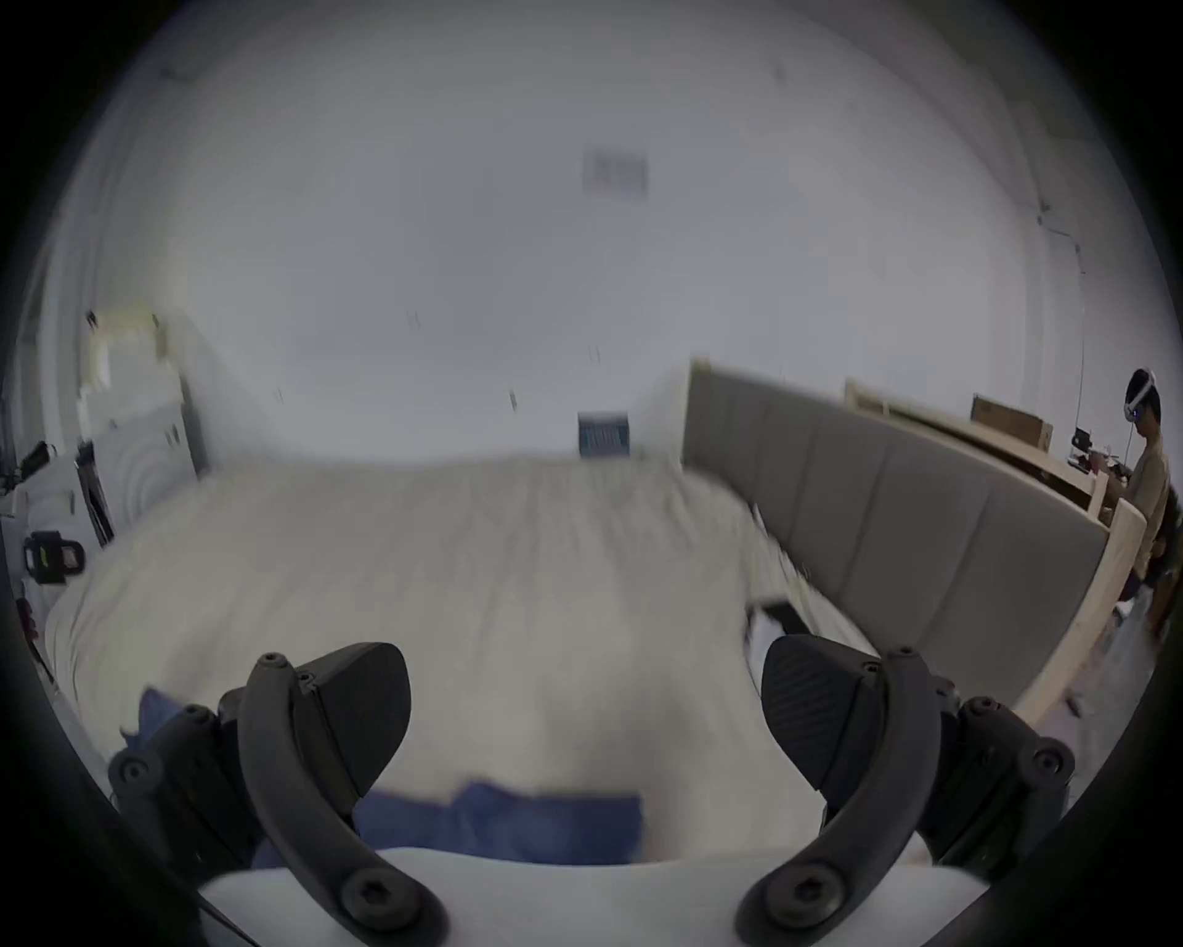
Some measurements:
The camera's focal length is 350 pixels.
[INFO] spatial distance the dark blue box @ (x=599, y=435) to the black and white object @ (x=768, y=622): 35.8 inches
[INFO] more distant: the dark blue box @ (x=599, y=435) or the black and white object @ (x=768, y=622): The dark blue box
